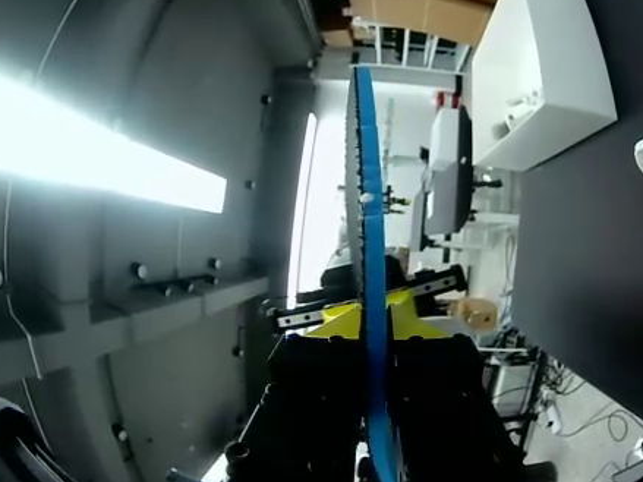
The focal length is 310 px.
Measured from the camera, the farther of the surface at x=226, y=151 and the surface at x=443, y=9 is the surface at x=226, y=151.
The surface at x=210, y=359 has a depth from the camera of 4.21 m.
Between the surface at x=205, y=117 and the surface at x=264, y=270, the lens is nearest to the surface at x=205, y=117.
